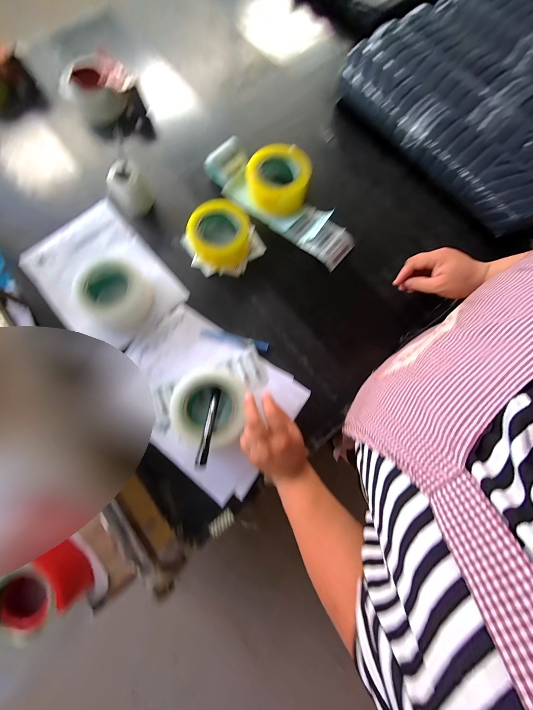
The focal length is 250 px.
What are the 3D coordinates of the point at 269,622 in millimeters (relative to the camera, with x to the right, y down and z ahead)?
(15, 1405, 1326)

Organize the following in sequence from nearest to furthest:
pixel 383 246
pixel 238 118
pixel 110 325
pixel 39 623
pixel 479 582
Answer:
1. pixel 479 582
2. pixel 39 623
3. pixel 110 325
4. pixel 383 246
5. pixel 238 118

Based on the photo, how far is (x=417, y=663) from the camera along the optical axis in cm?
17.8

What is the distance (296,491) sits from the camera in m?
0.378

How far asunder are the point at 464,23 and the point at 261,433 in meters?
0.990

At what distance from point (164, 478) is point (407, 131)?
0.835m

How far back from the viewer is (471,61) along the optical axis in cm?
52.7

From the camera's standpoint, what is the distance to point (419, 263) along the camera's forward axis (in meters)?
0.426

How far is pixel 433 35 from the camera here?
556 mm

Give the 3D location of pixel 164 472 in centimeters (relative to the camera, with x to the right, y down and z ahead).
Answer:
(-16.9, 19.7, 42.1)

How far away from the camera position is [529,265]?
245mm

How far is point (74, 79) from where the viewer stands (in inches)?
22.30

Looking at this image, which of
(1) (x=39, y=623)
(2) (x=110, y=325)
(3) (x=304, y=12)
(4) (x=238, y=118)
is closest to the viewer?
(1) (x=39, y=623)

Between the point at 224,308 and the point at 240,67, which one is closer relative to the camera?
the point at 224,308

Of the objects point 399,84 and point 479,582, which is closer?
point 479,582

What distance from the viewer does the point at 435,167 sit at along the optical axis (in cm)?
52.4

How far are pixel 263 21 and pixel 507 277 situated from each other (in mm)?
1096

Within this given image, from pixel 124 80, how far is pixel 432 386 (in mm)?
840

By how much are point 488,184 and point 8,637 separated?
102.4 centimetres

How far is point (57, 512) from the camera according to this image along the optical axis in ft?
1.669

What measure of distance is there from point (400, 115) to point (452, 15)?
0.310 m

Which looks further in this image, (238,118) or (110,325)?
(238,118)

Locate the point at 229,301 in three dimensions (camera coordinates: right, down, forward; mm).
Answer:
(-72, -104, 492)
